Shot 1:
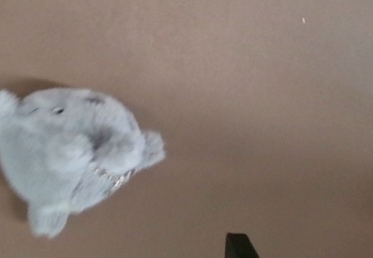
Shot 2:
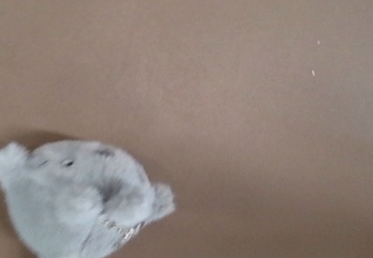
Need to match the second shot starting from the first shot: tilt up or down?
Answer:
up
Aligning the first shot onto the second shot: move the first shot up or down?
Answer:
down
